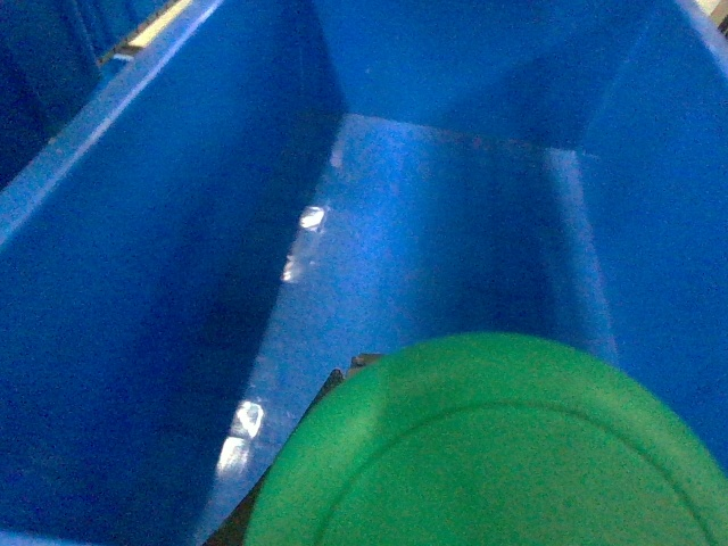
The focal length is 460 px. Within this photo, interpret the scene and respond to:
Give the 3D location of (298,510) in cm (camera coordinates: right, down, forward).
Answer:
(-1.2, 3.6, 7.1)

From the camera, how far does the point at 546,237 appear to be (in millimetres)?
417

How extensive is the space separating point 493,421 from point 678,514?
28 millimetres

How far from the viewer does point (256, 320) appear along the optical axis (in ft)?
1.123

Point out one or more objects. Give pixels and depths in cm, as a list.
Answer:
- deep blue container (431, 217): 42.0 cm
- green button (489, 454): 6.9 cm

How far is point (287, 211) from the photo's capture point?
1.347 feet

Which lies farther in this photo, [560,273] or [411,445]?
[560,273]

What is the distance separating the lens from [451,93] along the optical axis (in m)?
0.467

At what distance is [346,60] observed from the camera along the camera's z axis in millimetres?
459

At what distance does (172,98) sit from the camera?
0.243 meters

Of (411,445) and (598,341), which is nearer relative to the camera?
(411,445)

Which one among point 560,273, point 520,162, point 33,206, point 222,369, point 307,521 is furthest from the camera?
point 520,162

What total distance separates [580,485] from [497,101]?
464 mm

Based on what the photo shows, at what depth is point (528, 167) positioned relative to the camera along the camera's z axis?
0.472 meters

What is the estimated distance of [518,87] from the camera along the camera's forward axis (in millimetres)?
451

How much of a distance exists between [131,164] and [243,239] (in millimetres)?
170

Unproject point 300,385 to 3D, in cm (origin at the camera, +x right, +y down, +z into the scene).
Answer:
(-5.1, 7.1, 31.5)

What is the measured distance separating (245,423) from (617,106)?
0.420 metres
